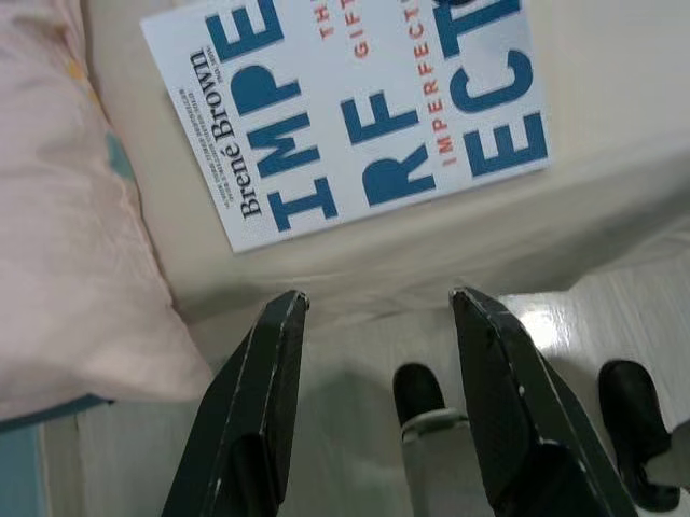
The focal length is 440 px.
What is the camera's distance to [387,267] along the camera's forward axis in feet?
0.972

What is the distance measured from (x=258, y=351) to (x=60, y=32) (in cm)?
32.7

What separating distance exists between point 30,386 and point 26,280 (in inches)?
2.32

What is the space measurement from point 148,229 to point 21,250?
8.3 cm

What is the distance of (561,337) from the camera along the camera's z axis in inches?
26.24

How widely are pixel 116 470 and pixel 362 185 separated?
81.1 centimetres

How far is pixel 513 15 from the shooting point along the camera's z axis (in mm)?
221

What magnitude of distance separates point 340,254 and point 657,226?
0.221 metres

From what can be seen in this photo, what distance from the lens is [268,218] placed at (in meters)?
0.280

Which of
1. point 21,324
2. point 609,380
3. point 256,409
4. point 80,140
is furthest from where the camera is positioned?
point 609,380

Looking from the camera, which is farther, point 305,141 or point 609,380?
point 609,380

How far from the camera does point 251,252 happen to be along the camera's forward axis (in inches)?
11.54

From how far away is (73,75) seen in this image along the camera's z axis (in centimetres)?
29.1

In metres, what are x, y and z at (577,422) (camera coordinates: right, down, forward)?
(0.036, 0.026, 0.068)

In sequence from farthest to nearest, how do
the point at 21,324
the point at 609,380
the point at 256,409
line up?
the point at 609,380
the point at 21,324
the point at 256,409

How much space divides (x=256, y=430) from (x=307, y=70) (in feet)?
0.751

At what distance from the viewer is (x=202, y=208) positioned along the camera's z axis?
0.990 feet

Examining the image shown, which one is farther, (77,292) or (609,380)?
(609,380)

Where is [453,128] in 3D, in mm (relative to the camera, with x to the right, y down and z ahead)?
(59, -74, 247)

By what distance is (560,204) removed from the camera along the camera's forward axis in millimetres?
261

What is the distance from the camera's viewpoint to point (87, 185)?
0.888 feet

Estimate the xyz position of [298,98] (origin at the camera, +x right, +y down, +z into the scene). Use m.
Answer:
(-0.030, -0.094, 0.255)
